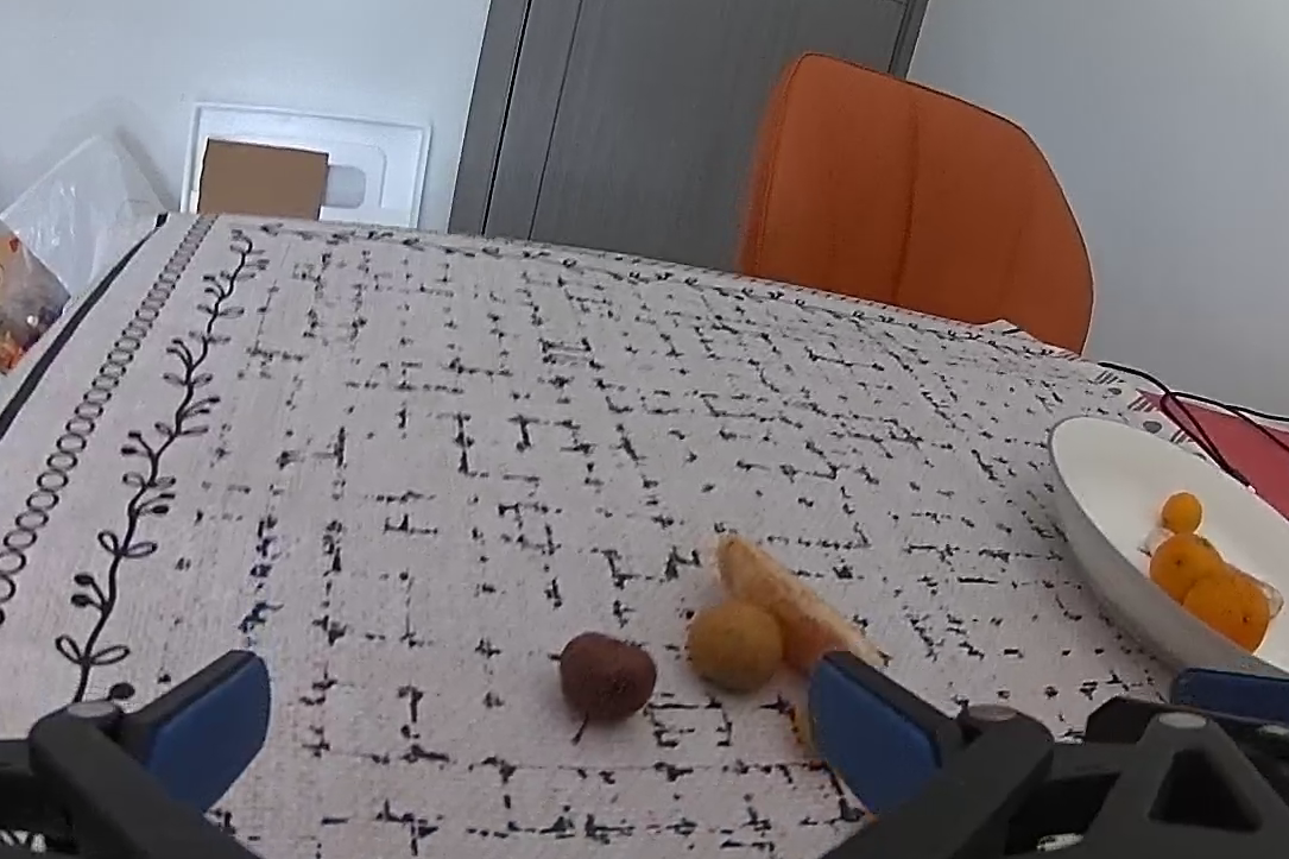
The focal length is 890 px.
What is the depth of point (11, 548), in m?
0.225
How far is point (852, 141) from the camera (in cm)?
79.0
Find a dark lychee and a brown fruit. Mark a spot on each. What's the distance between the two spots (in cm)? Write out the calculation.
Dark lychee: pixel (606, 677), depth ≈ 22.2 cm
Brown fruit: pixel (737, 645), depth ≈ 24.1 cm
Difference across the image ≈ 3.8 cm
Depth difference = 24.1 − 22.2 = 1.9 cm
Straight-line distance = √(difference across the image² + depth difference²) = √(3.8² + 1.9²) = 4.2 cm
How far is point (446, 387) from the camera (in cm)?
36.0
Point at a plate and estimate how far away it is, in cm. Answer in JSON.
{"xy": [1111, 479], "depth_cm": 38.9}
